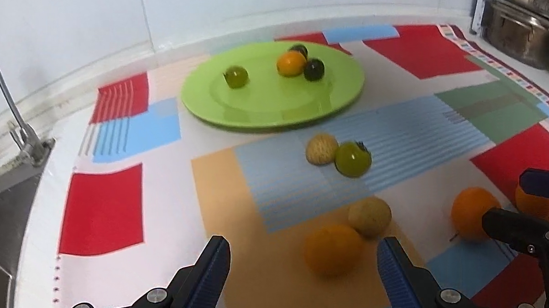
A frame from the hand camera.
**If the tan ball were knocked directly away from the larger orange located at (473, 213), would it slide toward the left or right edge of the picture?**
left

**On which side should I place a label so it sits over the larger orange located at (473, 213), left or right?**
right

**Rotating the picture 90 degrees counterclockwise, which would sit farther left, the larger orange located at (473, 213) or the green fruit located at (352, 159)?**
the green fruit

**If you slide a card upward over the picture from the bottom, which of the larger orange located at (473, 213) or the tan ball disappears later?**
the tan ball

